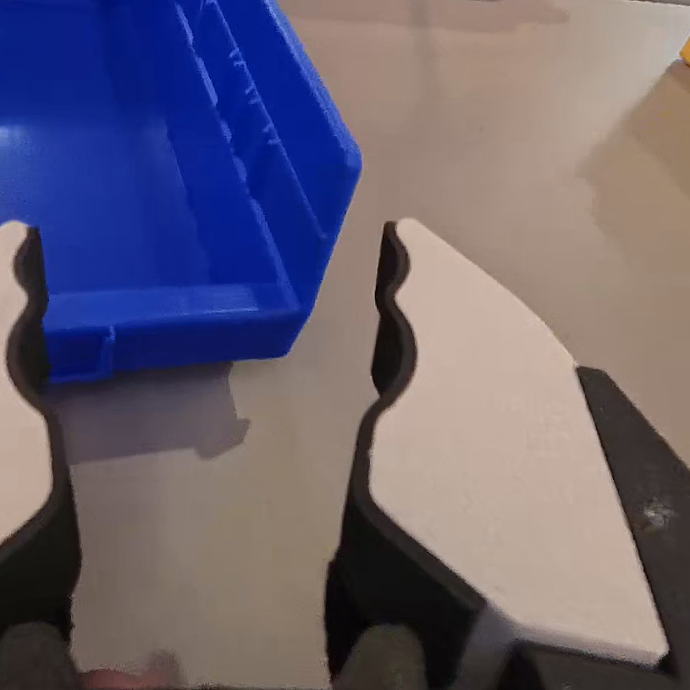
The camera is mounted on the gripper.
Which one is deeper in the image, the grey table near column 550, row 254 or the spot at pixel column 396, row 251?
I'd go with the grey table near column 550, row 254.

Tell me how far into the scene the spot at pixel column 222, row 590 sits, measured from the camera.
21.1 cm.

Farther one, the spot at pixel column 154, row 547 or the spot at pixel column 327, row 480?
I think the spot at pixel column 327, row 480.

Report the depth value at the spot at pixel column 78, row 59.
Close to 33.8 cm.

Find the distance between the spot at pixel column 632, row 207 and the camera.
About 41.8 cm from the camera.

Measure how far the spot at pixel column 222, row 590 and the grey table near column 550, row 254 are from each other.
Roughly 24.1 cm in a straight line.

